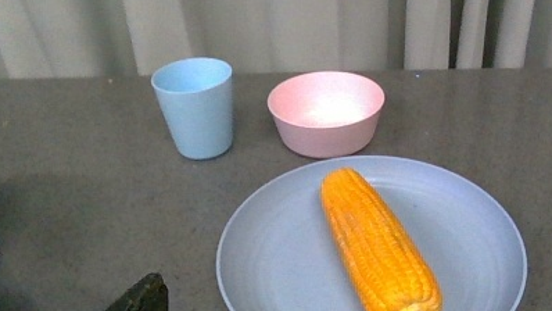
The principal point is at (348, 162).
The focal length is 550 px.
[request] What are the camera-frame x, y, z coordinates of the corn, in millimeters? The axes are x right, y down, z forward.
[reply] (30, 78, 347)
